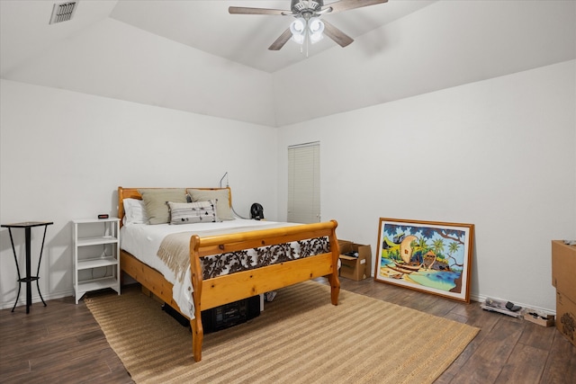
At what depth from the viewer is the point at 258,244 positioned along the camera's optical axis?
2447mm

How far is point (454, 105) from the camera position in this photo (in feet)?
10.8

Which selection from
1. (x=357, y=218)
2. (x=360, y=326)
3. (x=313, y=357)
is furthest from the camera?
(x=357, y=218)

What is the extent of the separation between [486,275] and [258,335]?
2.43 meters

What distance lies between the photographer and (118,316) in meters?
2.79

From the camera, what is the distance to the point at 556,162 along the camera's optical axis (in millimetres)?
2686

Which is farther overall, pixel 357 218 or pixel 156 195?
pixel 357 218

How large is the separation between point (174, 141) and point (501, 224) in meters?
4.08

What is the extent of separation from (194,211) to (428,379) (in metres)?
2.79

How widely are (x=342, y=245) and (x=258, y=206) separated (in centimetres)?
158

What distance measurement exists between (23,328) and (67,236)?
1085 millimetres

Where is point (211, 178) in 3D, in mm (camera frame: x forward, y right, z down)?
(4625, -1180, -210)

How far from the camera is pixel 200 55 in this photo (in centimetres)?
372

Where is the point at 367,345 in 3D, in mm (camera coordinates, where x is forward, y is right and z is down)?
(2242, 599, 1158)

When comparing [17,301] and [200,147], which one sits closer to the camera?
[17,301]

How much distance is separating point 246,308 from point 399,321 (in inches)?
53.7

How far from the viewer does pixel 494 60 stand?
2879mm

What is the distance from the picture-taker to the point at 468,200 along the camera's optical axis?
3.22 m

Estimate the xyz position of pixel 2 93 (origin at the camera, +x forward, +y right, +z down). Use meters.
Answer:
(3.00, -2.87, -1.00)

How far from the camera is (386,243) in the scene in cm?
382

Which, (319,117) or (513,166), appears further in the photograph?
(319,117)

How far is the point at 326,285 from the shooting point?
12.0ft

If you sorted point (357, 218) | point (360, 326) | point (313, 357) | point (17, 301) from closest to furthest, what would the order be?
point (313, 357) → point (360, 326) → point (17, 301) → point (357, 218)
